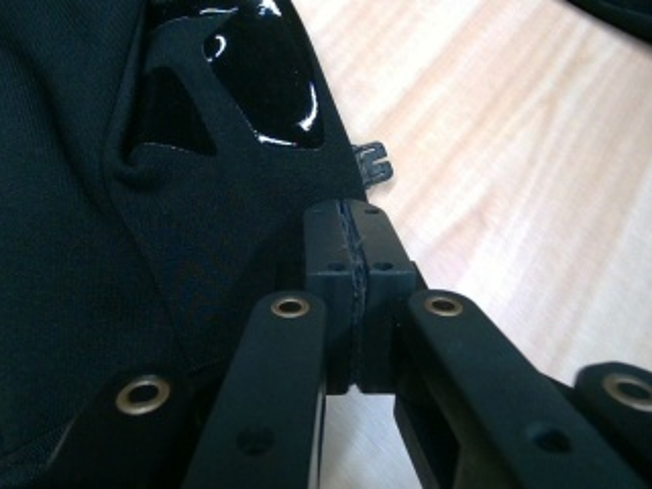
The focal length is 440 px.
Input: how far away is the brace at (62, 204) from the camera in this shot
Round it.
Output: The camera is 9 centimeters from the brace at (62, 204).
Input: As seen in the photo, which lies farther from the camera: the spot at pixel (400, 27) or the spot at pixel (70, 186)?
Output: The spot at pixel (400, 27), it's more distant.
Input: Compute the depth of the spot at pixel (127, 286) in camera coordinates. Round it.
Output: Roughly 9 centimeters.
